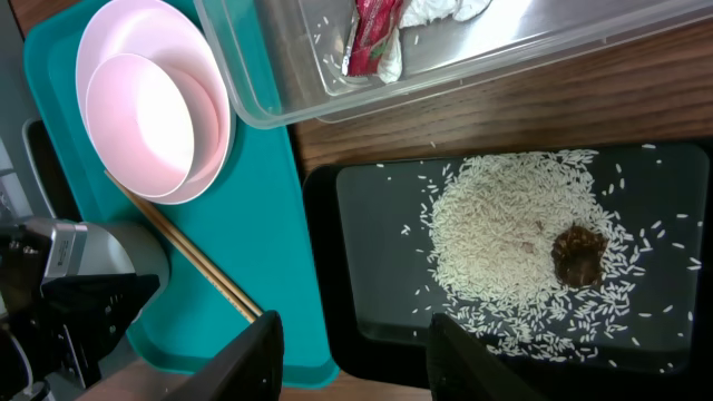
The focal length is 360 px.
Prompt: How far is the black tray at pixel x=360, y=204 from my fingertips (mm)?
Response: ~211 millimetres

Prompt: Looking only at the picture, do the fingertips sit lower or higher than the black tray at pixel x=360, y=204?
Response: lower

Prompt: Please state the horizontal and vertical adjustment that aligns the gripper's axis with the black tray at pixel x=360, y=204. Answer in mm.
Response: 4 millimetres right; 59 millimetres down

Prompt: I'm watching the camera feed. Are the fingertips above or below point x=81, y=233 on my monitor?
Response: below

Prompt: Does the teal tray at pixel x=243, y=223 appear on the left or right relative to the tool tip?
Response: left

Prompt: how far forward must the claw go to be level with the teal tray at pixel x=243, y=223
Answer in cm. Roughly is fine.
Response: ~24 centimetres

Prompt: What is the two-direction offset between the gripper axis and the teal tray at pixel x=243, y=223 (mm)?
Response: 110 millimetres left; 98 millimetres down

